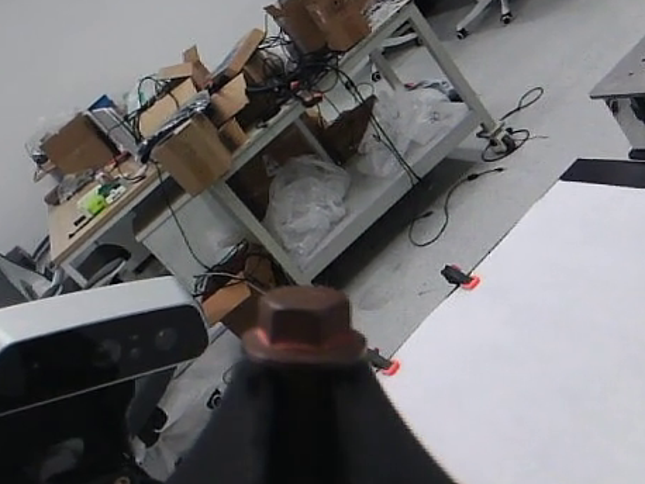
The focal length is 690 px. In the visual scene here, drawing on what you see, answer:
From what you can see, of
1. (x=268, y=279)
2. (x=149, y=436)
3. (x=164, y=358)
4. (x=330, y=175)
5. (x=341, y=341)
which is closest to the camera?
(x=341, y=341)

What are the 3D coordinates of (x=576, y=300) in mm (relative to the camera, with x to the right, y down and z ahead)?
(236, 53, 658)

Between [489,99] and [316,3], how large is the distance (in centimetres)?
117.1

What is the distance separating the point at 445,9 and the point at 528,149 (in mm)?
2861

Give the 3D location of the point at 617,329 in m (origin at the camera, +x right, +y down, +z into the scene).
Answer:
(0.247, 0.073, 0.598)

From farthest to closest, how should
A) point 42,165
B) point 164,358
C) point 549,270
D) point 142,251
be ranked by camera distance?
1. point 42,165
2. point 142,251
3. point 549,270
4. point 164,358

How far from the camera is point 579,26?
340.2cm

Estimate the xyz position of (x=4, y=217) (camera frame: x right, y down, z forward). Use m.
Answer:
(-2.008, -0.156, 4.305)

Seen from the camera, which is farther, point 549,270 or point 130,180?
point 130,180

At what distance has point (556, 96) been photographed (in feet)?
9.699

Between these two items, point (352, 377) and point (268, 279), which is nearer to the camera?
point (352, 377)

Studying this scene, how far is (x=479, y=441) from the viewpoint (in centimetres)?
59.7

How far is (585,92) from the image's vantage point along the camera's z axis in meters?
2.818

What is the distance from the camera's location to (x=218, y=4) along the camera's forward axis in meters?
4.688

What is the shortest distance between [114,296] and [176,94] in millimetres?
3097

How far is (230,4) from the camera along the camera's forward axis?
4.716 metres

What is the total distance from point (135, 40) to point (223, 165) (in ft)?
8.101

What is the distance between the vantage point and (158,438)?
2.485 metres

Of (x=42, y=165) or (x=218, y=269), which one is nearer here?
(x=218, y=269)

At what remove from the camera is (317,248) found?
2.736m

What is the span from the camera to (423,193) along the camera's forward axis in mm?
2992

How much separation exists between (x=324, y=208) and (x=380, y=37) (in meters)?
0.714

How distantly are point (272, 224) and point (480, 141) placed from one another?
0.995m
